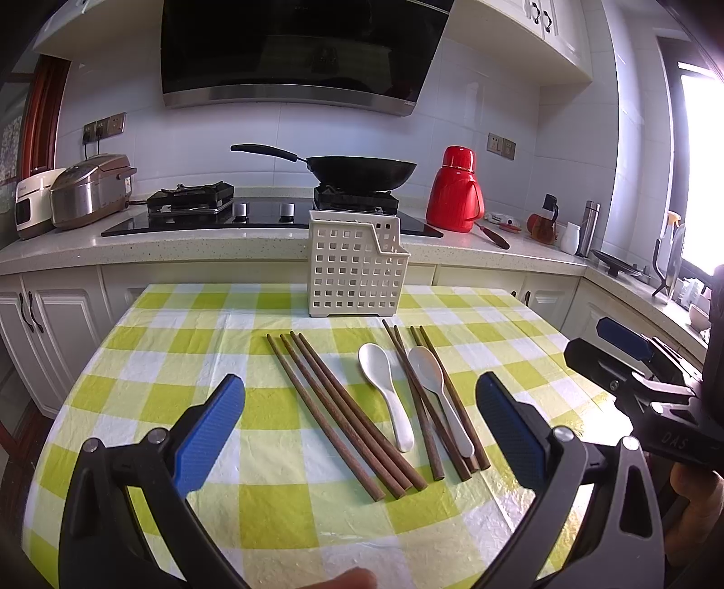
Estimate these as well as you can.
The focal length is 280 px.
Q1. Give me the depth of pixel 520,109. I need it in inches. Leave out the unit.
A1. 38.3

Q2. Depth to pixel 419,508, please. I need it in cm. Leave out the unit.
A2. 17.3

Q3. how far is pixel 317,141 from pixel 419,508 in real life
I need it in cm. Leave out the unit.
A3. 106.7

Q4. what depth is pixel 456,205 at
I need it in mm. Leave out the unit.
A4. 685

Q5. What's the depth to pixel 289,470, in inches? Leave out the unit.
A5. 7.7

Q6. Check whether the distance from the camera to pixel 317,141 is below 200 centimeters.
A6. yes

